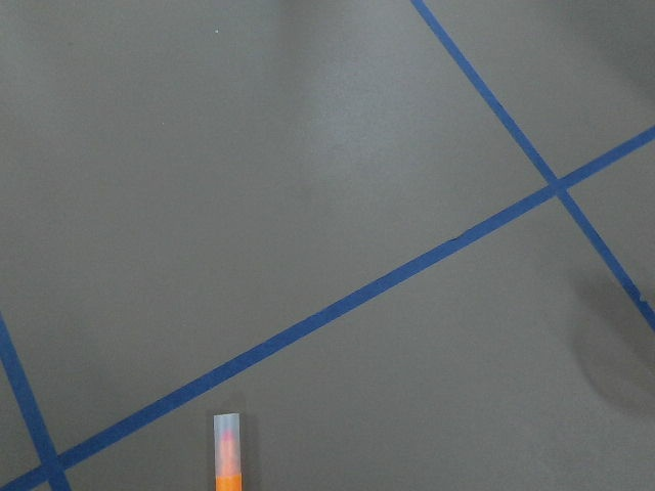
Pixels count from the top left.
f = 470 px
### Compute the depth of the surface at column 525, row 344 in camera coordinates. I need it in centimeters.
Around 33.7 cm.

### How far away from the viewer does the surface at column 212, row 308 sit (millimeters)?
Around 324 mm.

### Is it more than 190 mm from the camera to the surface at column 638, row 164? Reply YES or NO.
YES.

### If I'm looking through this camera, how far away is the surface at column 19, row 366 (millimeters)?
Around 302 mm.

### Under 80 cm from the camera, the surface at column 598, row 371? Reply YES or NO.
YES.

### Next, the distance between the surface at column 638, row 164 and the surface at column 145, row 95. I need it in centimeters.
Around 40.0 cm.

